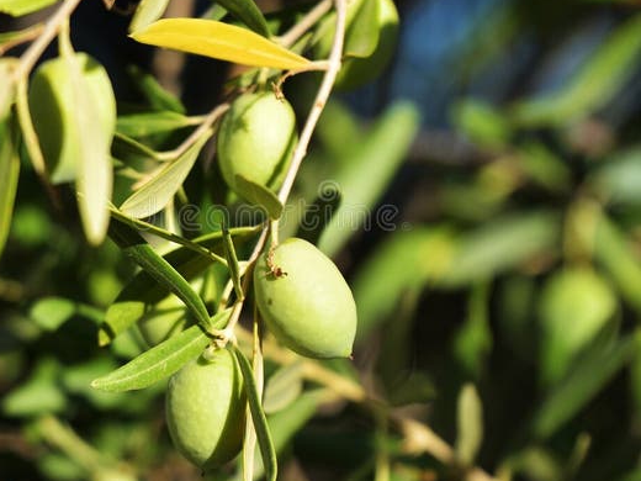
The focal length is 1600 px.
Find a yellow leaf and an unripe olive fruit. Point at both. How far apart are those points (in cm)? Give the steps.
Yellow leaf: at (222, 43), depth ≈ 28.6 cm
Unripe olive fruit: at (63, 111), depth ≈ 27.0 cm
Difference across the image ≈ 2.9 cm
Depth difference = 28.6 - 27.0 = 1.6 cm
Total distance = √(difference across the image² + depth difference²) = √(2.9² + 1.6²) = 3.3 cm
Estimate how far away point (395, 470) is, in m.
0.429
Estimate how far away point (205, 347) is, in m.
0.295
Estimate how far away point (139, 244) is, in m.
0.285
